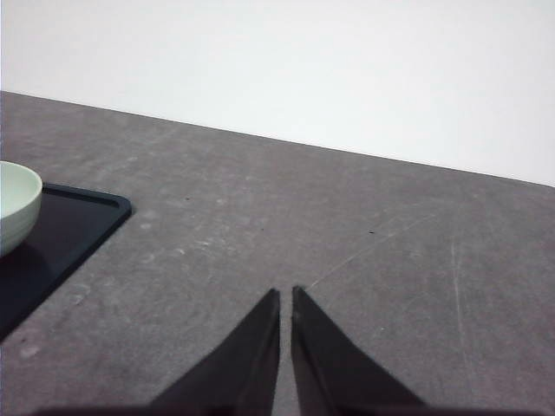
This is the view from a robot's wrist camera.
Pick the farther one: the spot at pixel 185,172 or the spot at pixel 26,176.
The spot at pixel 185,172.
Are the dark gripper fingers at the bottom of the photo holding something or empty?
Empty
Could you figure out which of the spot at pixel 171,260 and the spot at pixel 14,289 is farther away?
The spot at pixel 171,260.
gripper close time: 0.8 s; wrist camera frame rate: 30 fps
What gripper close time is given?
0.8 s
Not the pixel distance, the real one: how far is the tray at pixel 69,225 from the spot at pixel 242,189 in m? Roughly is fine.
0.21 m.
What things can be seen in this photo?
A pale green bowl, a black tray, a dark grey marbled tabletop, a white background and dark gripper fingers are in view.
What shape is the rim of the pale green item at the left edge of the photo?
Its visible rim is curved, as if part of a circle.
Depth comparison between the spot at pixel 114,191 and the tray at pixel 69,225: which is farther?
The spot at pixel 114,191.
